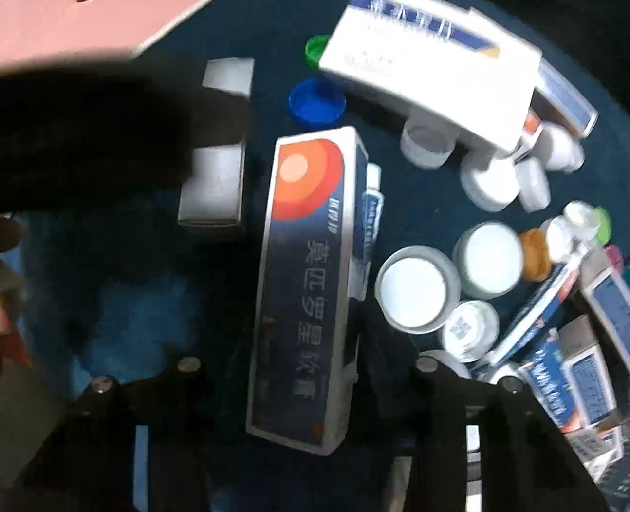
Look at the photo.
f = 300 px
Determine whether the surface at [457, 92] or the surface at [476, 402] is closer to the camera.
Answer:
the surface at [476, 402]
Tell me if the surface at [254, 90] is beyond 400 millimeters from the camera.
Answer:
no
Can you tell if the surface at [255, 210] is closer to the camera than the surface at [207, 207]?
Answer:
no
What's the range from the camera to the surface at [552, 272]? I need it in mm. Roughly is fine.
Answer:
around 144 millimeters
